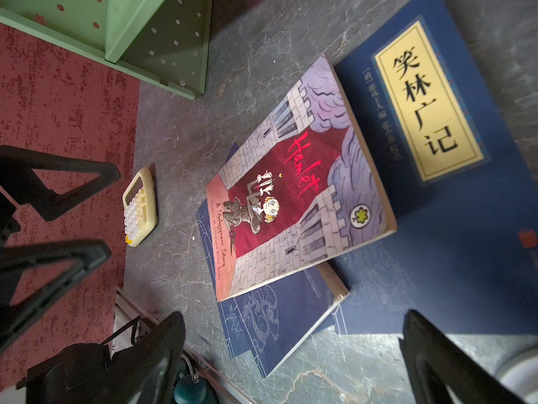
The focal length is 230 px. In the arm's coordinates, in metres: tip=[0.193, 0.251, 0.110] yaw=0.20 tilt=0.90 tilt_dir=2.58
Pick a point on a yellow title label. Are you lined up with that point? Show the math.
Yellow title label: pixel (439, 135)
Going straight down, the gripper lands at: (369, 289)
Error right in the picture ≈ 0.045 m
Error up in the picture ≈ 0.089 m
Picture right, in the arm's axes = (cos(yaw), sin(yaw)) = (cos(0.20), sin(0.20)) = (0.980, 0.199)
Picture up, in the arm's axes = (-sin(yaw), cos(yaw)) = (-0.199, 0.980)
Move = error right × picture right + error up × picture up = 0.045 × (0.980, 0.199) + 0.089 × (-0.199, 0.980) = (0.026, 0.096) m
New position = tip + move = (0.193, 0.251) + (0.026, 0.096) = (0.219, 0.347) m
Length of the move = √(0.026² + 0.096²) = 0.099 m
Lined up (within 0.02 m)? 0.099 ≥ 0.02, so no
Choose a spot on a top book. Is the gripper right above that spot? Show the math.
Top book: pixel (298, 201)
Going straight down, the gripper lands at: (369, 289)
Error right in the picture ≈ -0.044 m
Error up in the picture ≈ 0.056 m
Picture right, in the arm's axes = (cos(yaw), sin(yaw)) = (cos(0.20), sin(0.20)) = (0.980, 0.199)
Picture up, in the arm's axes = (-sin(yaw), cos(yaw)) = (-0.199, 0.980)
Move = error right × picture right + error up × picture up = -0.044 × (0.980, 0.199) + 0.056 × (-0.199, 0.980) = (-0.054, 0.046) m
New position = tip + move = (0.193, 0.251) + (-0.054, 0.046) = (0.139, 0.297) m
Length of the move = √((-0.054)² + 0.046²) = 0.071 m
Lined up (within 0.02 m)? 0.071 ≥ 0.02, so no
